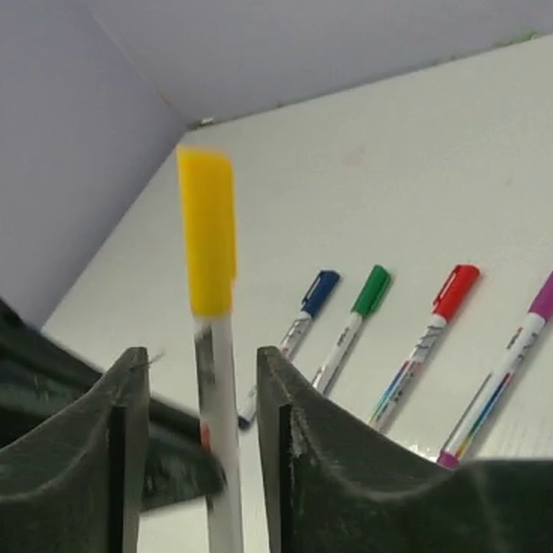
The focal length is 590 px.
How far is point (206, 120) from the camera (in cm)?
89.1
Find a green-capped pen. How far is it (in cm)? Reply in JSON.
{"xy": [374, 287], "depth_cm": 41.4}
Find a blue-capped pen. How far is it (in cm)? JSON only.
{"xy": [325, 281], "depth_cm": 45.1}
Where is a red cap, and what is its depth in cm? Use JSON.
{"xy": [465, 274], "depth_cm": 36.9}
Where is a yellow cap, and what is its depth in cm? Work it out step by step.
Pixel: (205, 169)
Opposite edges: (183, 232), (233, 228)
Size in pixels = √((233 − 183)² + (232 − 228)²) = 50 px
Actual size ≈ 1.2 cm
Distance from the camera = focal length × actual size ÷ size in pixels = 590 × 1.2 ÷ 50 = 14.2 cm
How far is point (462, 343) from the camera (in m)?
0.350
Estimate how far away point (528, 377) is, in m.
0.311
